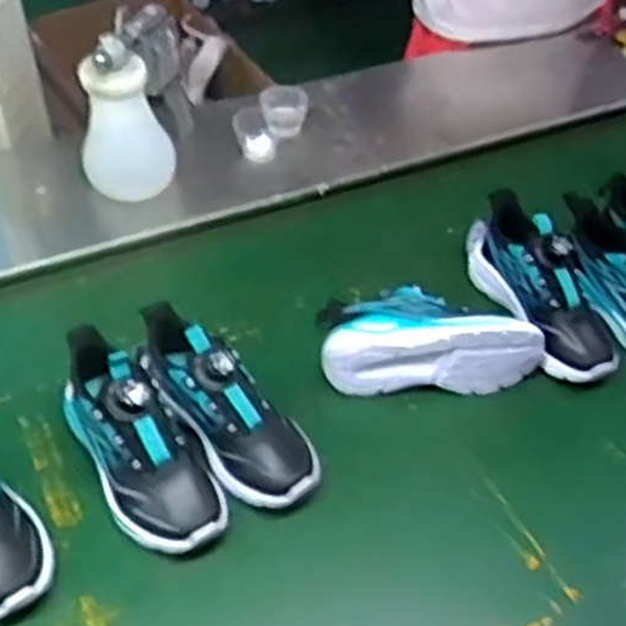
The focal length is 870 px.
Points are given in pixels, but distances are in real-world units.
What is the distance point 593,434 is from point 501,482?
0.122 meters

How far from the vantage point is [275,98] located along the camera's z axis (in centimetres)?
116.8

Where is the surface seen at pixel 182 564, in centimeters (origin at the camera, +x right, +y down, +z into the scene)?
(-11.9, 23.0, 78.8)

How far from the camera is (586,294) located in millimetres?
968

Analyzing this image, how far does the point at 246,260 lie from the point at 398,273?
187 millimetres

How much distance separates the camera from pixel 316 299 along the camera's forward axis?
3.297ft

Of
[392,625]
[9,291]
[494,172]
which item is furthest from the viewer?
[494,172]

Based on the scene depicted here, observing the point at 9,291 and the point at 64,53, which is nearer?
the point at 9,291

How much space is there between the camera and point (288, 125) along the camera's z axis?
1165 millimetres

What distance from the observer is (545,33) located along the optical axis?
1.343m

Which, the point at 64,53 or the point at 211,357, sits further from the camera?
the point at 64,53

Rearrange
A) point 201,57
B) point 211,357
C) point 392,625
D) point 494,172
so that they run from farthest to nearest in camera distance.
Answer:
point 201,57 → point 494,172 → point 211,357 → point 392,625

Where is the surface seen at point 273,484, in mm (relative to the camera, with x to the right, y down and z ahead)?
(-37, 161, 808)

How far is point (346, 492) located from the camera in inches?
32.60

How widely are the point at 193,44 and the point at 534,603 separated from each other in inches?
49.80

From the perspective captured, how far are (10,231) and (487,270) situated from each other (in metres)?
0.652

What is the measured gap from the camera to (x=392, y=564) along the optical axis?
30.72 inches

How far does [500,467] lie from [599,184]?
39.4cm

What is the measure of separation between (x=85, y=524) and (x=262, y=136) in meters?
0.566

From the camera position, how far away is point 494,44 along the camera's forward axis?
1.367 metres

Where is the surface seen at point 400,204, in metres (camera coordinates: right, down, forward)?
(0.113, -0.140, 1.124)

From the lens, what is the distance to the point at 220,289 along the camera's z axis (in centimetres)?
102.2

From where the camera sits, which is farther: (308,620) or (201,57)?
(201,57)
